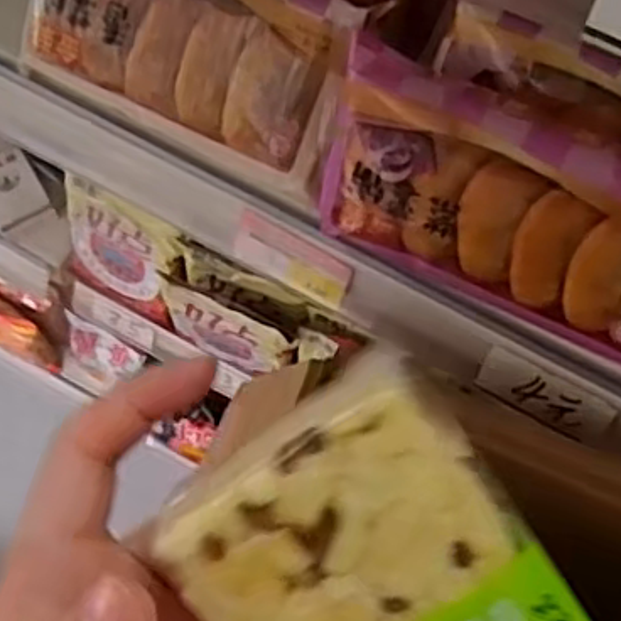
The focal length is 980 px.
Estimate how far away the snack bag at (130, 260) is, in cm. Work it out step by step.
Edge pixels: (65, 175), (166, 326)
Real size ≈ 16.3 cm
Size in pixels = √((166 − 65)² + (326 − 175)²) = 182 px
Depth = focal length × real size / size in pixels = 980 × 16.3 / 182 = 87.8 cm
